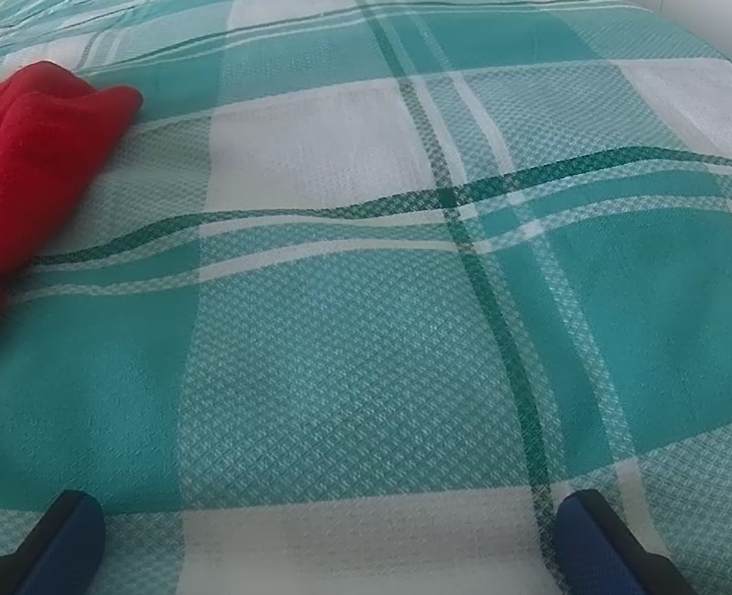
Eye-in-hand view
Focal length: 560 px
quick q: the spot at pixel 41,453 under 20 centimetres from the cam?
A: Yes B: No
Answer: A: Yes
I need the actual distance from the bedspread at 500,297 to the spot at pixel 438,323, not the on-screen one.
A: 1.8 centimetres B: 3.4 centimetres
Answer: A: 1.8 centimetres
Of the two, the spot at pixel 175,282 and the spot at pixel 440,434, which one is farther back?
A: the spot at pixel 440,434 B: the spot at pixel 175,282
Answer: B: the spot at pixel 175,282
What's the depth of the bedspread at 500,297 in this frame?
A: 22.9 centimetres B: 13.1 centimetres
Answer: B: 13.1 centimetres
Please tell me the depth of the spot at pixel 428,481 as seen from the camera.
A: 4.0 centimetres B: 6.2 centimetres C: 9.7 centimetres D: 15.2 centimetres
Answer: C: 9.7 centimetres
